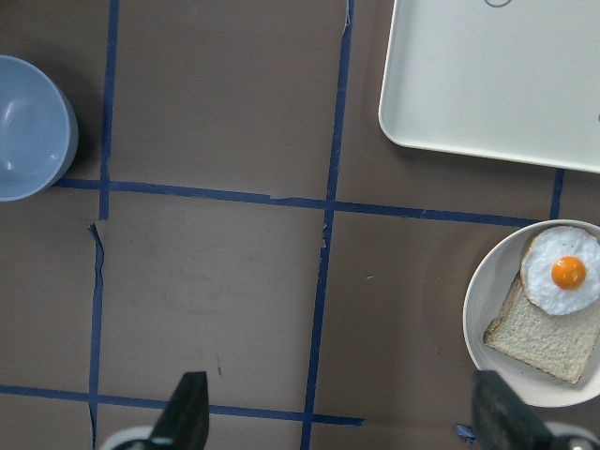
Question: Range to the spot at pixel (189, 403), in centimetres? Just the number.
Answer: 12.4

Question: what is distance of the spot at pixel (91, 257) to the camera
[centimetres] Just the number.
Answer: 46.9

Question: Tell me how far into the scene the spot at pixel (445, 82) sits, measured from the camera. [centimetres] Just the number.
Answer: 45.1

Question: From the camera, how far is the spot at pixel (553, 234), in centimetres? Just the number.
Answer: 44.3

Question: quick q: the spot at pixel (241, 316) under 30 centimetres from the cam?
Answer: no

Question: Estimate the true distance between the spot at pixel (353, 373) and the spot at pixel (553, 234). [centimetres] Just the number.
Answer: 25.5

